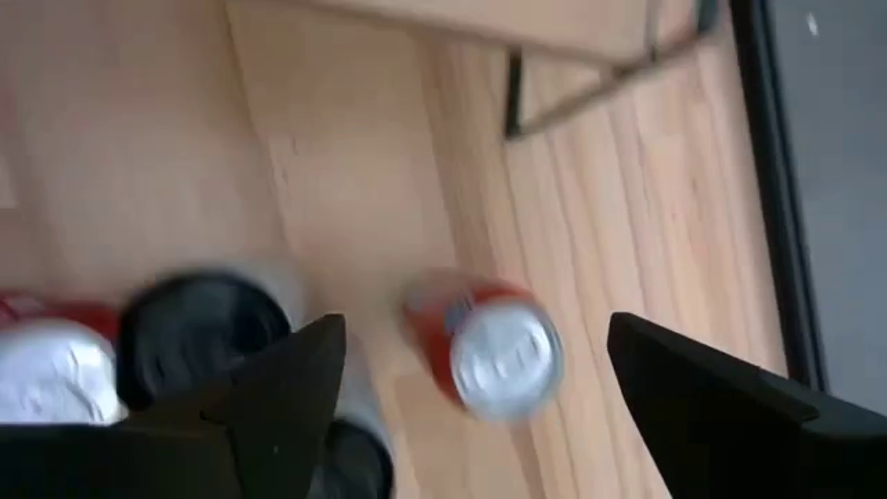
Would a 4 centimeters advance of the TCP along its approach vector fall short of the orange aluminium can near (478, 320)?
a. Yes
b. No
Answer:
a. Yes
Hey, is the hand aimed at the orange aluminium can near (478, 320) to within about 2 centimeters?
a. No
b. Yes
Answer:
a. No
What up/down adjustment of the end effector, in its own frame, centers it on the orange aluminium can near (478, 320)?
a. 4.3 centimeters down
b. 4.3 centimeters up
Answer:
a. 4.3 centimeters down
